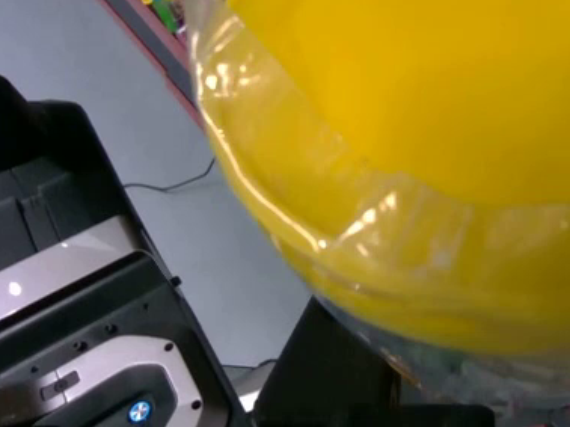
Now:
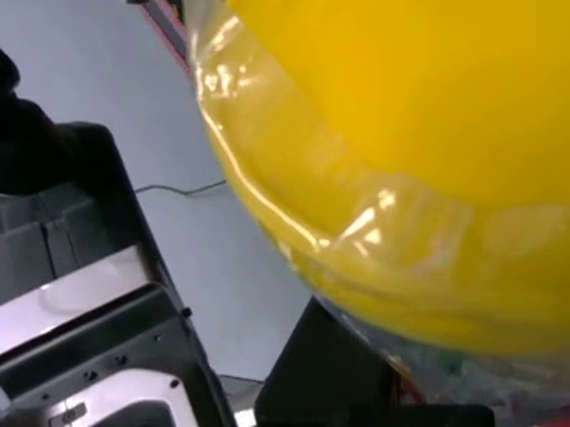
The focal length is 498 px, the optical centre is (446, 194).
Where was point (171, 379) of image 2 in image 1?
[164, 343]
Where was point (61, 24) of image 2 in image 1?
[20, 27]
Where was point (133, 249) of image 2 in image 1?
[116, 220]
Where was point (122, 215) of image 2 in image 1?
[101, 188]
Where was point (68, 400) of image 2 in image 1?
[59, 370]
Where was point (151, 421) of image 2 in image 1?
[147, 386]
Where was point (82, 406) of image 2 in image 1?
[74, 375]
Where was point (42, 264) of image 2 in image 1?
[22, 241]
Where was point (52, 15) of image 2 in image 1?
[9, 18]
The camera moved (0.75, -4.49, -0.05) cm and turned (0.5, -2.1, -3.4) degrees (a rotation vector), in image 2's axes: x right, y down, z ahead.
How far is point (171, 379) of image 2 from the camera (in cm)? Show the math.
In image 1: (164, 343)
Lens distortion: small
With the camera's turn undone = (164, 343) rotated by (-0.5, 2.1, 3.4) degrees = (179, 329)
Parallax in y = 329 - 379 = -50 px
Pixels from centre = 329 - 194 = 135 px
Depth = (focal length · move down - pixels from centre · move ahead) / parallax = (498 · (-4.49) - 135 · (-0.05)) / (-50) = (-2236.02 - (-6.75)) / (-50) = -2229.27 / (-50) = 44.6 cm
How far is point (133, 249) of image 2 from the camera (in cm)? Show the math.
In image 1: (116, 220)
Lens distortion: small
With the camera's turn undone = (116, 220) rotated by (-0.5, 2.1, 3.4) degrees = (140, 205)
Parallax in y = 205 - 249 = -44 px
Pixels from centre = 205 - 194 = 11 px
Depth = (focal length · move down - pixels from centre · move ahead) / parallax = (498 · (-4.49) - 11 · (-0.05)) / (-44) = (-2236.02 - (-0.55)) / (-44) = -2235.47 / (-44) = 50.8 cm
